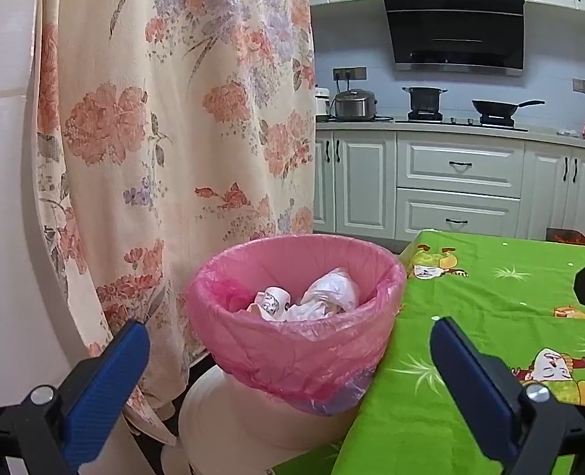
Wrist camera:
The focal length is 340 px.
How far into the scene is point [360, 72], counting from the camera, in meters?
2.241 meters
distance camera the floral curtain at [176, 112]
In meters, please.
0.455 meters
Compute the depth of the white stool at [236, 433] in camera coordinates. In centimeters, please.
40.5 centimeters
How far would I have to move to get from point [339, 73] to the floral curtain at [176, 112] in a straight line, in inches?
86.3 inches
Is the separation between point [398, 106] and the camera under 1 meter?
no
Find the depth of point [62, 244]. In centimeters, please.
28.4 centimeters
